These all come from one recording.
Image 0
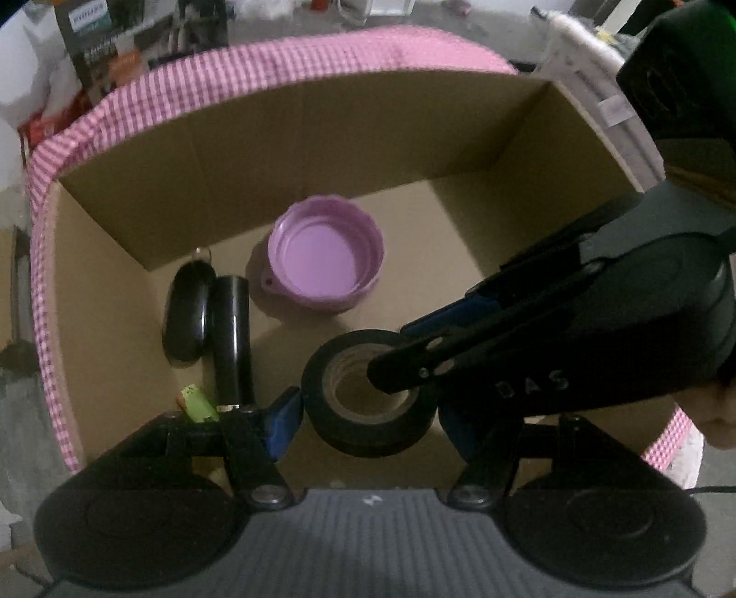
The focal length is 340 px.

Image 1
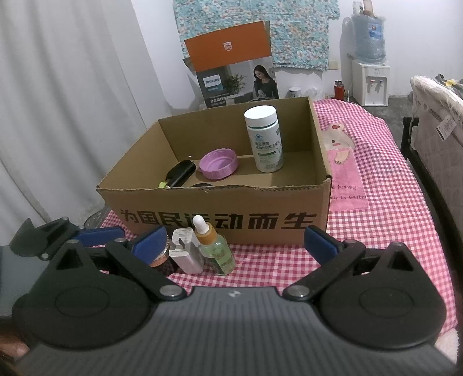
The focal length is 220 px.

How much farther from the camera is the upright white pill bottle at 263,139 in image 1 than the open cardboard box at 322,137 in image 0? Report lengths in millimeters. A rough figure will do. 166 mm
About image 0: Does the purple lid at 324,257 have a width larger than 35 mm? Yes
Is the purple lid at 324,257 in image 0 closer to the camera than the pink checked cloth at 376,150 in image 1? Yes
